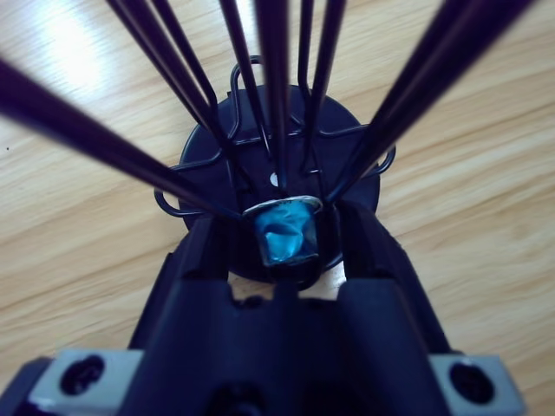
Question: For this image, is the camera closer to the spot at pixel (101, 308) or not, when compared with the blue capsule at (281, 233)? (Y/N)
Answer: N

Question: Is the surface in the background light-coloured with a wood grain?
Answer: Yes, it is.

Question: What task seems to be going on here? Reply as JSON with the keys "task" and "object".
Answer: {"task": "placing an item on a wire stand or taking it off", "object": "small shiny blue item"}

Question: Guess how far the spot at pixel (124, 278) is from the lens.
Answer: 147 millimeters

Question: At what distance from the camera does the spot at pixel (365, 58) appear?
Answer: 155 millimeters

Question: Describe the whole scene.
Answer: The camera looks down past a dark gripper at a black wire stand with a round base, standing on a light wood-grain surface. Several dark rods or wires rise from the stand towards the camera. A small, shiny blue item sits between the gripper's fingers, close to the stand.

